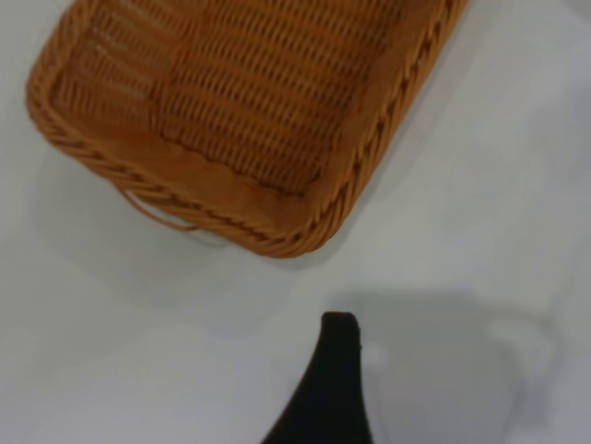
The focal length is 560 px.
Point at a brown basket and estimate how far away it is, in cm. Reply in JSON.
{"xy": [247, 116], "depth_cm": 37.7}
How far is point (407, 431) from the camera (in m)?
0.345
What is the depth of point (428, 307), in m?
0.352
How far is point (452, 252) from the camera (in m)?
0.355
